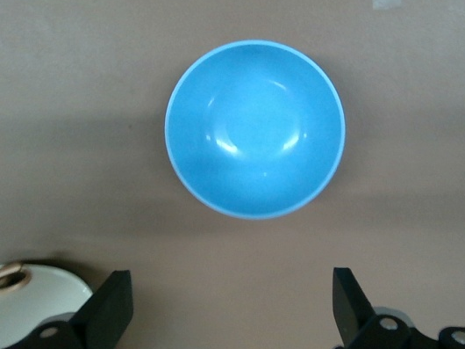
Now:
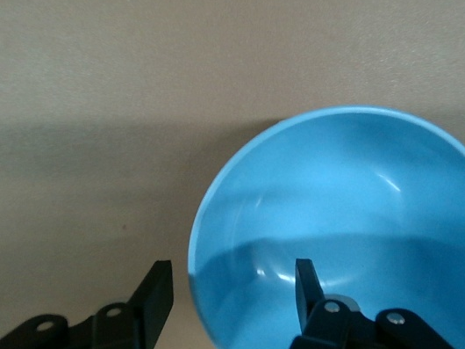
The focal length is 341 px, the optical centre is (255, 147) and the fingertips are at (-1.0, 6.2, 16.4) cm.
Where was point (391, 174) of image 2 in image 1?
[282, 82]
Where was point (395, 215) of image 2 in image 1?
[287, 109]
